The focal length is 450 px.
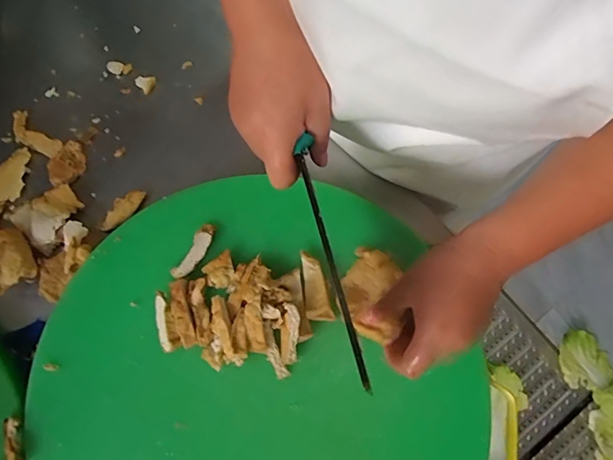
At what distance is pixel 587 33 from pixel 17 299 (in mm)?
532

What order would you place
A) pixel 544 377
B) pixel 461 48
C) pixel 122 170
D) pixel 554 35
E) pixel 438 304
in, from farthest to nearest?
pixel 544 377 → pixel 122 170 → pixel 438 304 → pixel 461 48 → pixel 554 35

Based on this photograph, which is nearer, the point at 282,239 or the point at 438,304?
the point at 438,304

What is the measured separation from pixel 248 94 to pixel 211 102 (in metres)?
0.200

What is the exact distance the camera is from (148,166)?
1.630 ft

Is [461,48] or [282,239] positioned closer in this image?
[461,48]

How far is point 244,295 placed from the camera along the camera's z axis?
41.1 centimetres

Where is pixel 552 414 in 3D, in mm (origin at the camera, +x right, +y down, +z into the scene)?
(653, 492, 1229)

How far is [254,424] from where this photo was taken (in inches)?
16.37

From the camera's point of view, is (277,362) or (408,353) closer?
(408,353)

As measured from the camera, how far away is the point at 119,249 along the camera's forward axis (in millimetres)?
438

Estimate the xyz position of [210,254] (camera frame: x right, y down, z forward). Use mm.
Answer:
(-92, 23, 432)

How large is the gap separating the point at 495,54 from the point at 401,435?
330 millimetres

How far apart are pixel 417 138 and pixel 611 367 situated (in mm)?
1282

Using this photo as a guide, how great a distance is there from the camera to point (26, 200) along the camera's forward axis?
491 mm

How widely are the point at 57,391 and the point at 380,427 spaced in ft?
0.966

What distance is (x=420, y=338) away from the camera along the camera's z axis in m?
0.357

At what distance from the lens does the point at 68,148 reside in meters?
0.501

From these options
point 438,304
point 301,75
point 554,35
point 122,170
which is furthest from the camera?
point 122,170

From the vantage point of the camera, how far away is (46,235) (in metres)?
0.467

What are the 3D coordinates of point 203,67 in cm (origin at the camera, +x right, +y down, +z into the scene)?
(-11.8, -18.7, 52.0)

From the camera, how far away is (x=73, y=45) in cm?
54.1

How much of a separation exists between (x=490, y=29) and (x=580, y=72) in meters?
0.042
